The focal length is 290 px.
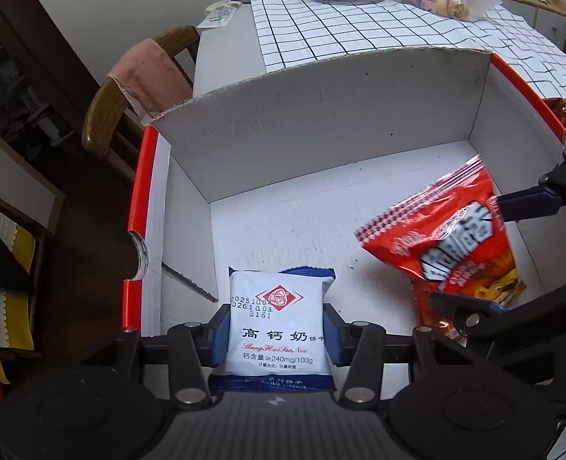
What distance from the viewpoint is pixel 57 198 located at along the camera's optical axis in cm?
153.7

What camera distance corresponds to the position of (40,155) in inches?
84.18

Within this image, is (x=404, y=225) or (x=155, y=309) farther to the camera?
(x=404, y=225)

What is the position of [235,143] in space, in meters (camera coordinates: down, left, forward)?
(-0.068, 0.036, 0.217)

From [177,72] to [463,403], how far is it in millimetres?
751

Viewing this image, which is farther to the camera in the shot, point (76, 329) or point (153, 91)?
point (76, 329)

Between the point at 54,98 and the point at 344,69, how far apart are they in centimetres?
264.4

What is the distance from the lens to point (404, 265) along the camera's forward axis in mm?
159

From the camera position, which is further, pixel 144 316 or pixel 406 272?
pixel 406 272

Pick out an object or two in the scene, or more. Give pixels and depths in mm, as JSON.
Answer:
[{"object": "white biscuit pack", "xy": [274, 324], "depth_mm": 135}]

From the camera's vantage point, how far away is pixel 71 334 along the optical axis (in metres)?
1.047

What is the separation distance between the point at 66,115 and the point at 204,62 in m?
2.354

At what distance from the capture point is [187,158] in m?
0.217

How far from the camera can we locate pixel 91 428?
0.039 metres

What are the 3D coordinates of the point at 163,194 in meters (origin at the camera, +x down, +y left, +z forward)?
(-0.023, 0.075, 0.170)

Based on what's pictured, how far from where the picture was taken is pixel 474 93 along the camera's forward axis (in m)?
0.189

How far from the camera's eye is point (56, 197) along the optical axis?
5.011 ft

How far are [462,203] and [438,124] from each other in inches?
4.46
